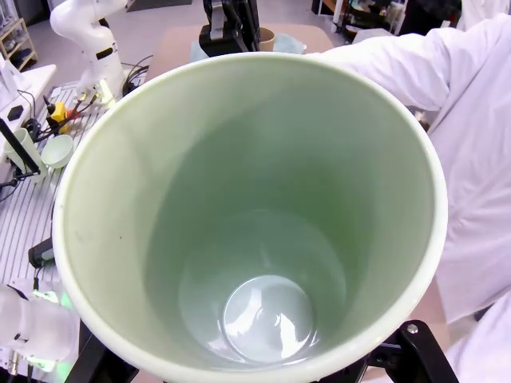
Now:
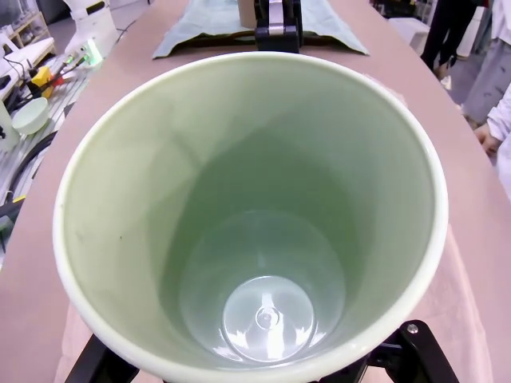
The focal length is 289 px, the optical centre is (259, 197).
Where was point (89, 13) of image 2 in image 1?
[99, 57]
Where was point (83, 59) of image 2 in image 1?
[95, 96]
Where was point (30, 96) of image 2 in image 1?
[49, 129]
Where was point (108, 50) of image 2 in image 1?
[118, 89]
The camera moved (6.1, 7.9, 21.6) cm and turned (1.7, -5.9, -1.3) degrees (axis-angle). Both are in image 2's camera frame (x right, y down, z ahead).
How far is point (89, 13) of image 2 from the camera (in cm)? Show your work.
Match in image 1: (99, 57)
Lens distortion: too large to triangulate
Depth ≈ 57.6 cm
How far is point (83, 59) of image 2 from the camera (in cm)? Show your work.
Match in image 1: (95, 96)
Lens distortion: too large to triangulate
Depth ≈ 66.4 cm
